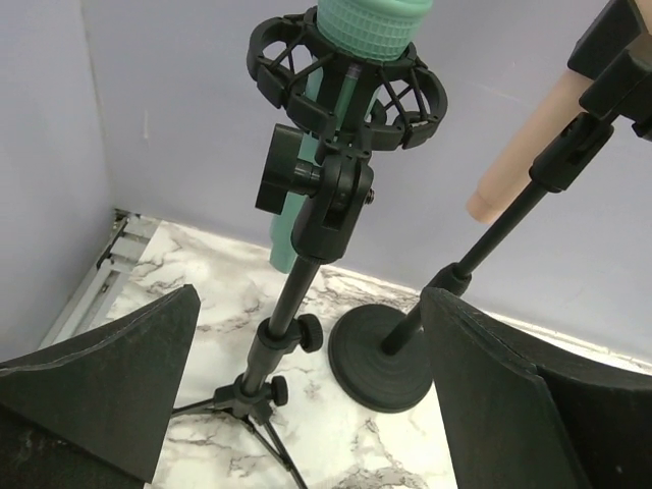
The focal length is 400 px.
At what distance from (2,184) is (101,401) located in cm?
24.0

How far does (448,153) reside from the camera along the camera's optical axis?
0.337 meters

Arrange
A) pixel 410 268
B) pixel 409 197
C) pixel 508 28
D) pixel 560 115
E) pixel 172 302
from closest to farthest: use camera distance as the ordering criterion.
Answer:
pixel 172 302 < pixel 560 115 < pixel 508 28 < pixel 409 197 < pixel 410 268

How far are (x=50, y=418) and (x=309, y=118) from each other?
122mm

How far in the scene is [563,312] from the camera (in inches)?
18.48

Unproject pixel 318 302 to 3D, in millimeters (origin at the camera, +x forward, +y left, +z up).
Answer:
(418, 11, -55)

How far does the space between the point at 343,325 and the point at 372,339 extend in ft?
0.101

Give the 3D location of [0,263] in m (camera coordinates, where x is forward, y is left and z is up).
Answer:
(0.270, 0.224, -0.010)

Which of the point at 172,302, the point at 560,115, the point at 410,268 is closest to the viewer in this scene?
the point at 172,302

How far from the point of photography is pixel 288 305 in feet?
0.599

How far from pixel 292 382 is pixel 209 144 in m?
0.227

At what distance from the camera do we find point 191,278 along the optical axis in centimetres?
39.1

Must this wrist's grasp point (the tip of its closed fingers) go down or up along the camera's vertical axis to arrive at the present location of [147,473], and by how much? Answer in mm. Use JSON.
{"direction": "down", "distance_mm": 43}

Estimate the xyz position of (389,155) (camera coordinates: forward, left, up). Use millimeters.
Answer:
(344, -53, 81)

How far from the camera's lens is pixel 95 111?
33.9 cm

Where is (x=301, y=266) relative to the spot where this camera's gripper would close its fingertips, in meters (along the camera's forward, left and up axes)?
(0.012, 0.005, 0.012)

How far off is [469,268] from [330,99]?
16.5 cm

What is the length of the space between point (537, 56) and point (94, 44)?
325mm

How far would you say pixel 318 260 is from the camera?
0.144 metres

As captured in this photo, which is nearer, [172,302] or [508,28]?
[172,302]

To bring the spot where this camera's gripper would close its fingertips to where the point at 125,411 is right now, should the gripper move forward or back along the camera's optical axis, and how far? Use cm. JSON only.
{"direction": "back", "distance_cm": 5.3}

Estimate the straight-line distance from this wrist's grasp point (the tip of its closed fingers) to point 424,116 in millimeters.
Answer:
92

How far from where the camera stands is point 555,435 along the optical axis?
2.54 inches

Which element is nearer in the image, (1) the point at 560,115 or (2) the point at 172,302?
(2) the point at 172,302

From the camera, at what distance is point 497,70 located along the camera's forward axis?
28.5cm

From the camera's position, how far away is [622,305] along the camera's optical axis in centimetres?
44.6

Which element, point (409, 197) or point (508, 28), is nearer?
point (508, 28)
